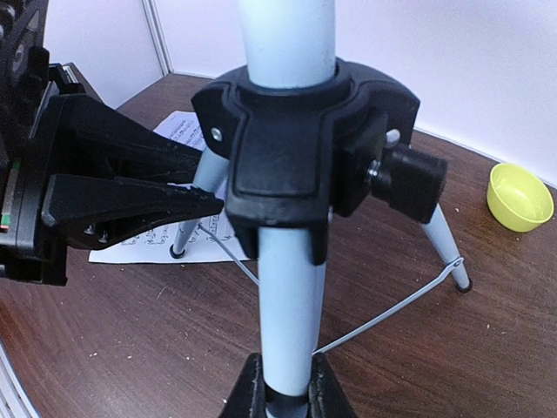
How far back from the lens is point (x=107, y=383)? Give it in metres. 0.251 m
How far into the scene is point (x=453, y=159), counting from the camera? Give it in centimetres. 44.0 cm
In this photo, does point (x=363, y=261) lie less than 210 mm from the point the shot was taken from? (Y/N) N
